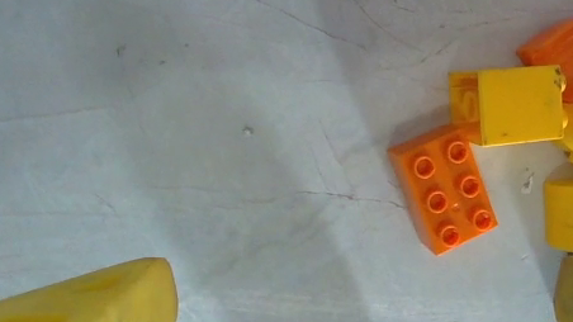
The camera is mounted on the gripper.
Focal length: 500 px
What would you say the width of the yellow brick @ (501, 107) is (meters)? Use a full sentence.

The true width of the yellow brick @ (501, 107) is 0.032 meters.

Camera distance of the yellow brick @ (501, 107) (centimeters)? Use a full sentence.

The distance from the camera to the yellow brick @ (501, 107) is 20.5 centimeters.

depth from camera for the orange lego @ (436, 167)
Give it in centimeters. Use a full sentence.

In this image, the depth of the orange lego @ (436, 167) is roughly 21.2 centimeters.

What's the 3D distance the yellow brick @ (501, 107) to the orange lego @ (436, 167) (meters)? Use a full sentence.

A string stretched from the yellow brick @ (501, 107) to the orange lego @ (436, 167) would measure 0.037 meters.

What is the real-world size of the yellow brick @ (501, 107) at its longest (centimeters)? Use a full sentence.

The true length of the yellow brick @ (501, 107), not its pixel size, is 4.7 centimeters.

